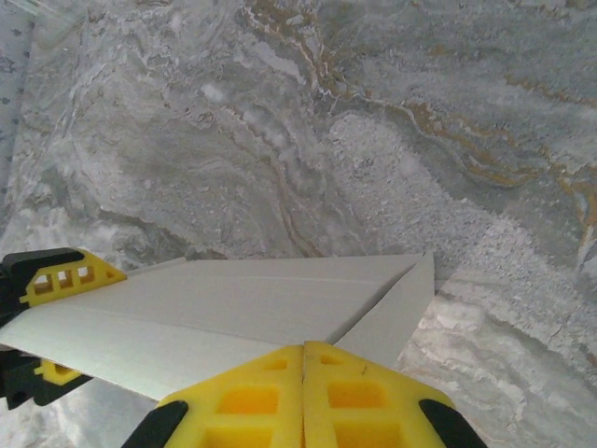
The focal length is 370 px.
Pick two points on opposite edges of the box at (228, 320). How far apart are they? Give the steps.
Real size ≈ 19.9 cm
Edges: (20, 349), (433, 292)
Size in the image = √((433 - 20)² + (349 - 292)²) = 417 px
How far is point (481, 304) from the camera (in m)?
0.20
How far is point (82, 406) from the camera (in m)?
0.38
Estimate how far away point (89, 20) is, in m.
0.48
